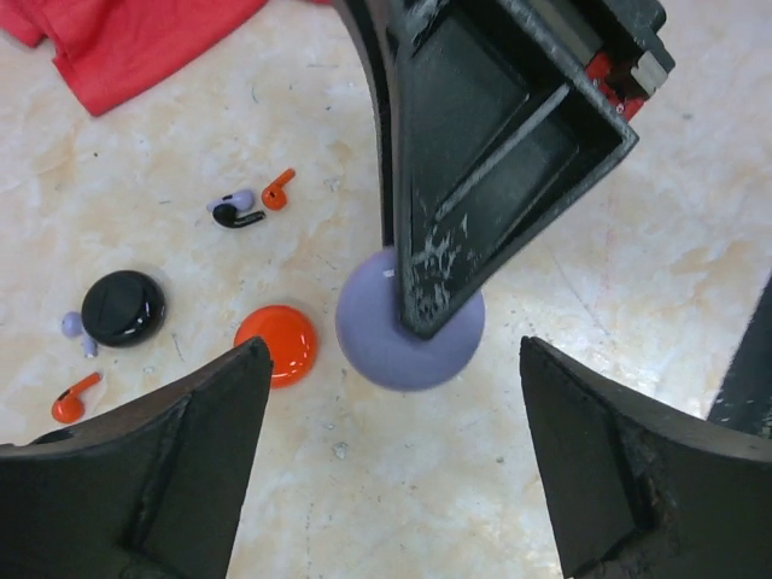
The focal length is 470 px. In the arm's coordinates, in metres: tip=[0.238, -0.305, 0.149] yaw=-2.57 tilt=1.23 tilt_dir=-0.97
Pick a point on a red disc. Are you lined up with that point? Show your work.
Red disc: at (287, 332)
Spot straight below the gripper: (395, 350)
Offset right in the image ≈ -0.073 m
Offset up in the image ≈ 0.038 m
Image right, in the arm's axes = (cos(yaw), sin(yaw)) = (cos(-2.57), sin(-2.57)) = (-0.841, -0.541)
Image up, in the arm's axes = (-sin(yaw), cos(yaw)) = (0.541, -0.841)
Move = offset right * image right + offset up * image up = -0.073 * (-0.841, -0.541) + 0.038 * (0.541, -0.841) = (0.082, 0.008) m
Goal = tip + move = (0.238, -0.305) + (0.082, 0.008) = (0.320, -0.297) m
Distance to move = sqrt(0.082^2 + 0.008^2) = 0.082 m
Lined up (within 0.02 m)? 0.082 >= 0.02, so no
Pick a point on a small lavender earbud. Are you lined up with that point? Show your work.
Small lavender earbud: at (243, 199)
Spot straight below the gripper: (395, 350)
Offset right in the image ≈ -0.111 m
Offset up in the image ≈ 0.130 m
Image right, in the arm's axes = (cos(yaw), sin(yaw)) = (cos(-2.57), sin(-2.57)) = (-0.841, -0.541)
Image up, in the arm's axes = (-sin(yaw), cos(yaw)) = (0.541, -0.841)
Move = offset right * image right + offset up * image up = -0.111 * (-0.841, -0.541) + 0.130 * (0.541, -0.841) = (0.164, -0.049) m
Goal = tip + move = (0.238, -0.305) + (0.164, -0.049) = (0.402, -0.354) m
Distance to move = sqrt(0.164^2 + (-0.049)^2) = 0.171 m
Lined up (within 0.02 m)? 0.171 >= 0.02, so no
